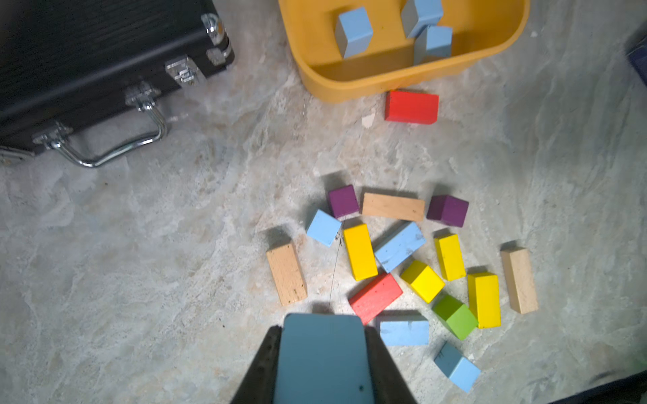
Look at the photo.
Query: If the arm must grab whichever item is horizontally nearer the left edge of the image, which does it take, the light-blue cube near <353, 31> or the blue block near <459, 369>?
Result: The light-blue cube
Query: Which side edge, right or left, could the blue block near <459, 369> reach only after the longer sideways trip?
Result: Left
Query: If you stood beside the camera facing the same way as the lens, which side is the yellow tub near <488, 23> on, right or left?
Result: Right
